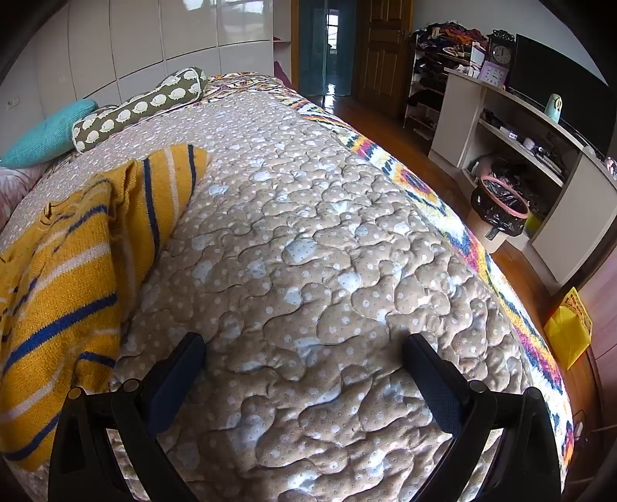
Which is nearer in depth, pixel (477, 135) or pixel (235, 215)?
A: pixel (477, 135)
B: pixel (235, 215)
B
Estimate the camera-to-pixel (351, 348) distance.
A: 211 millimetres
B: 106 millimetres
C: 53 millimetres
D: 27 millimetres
B
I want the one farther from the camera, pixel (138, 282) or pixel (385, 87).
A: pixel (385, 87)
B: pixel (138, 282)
A
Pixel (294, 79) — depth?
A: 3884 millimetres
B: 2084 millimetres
B
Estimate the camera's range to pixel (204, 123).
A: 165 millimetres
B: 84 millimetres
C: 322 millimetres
C
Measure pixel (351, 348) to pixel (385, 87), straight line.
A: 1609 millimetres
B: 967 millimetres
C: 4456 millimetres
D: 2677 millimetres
D
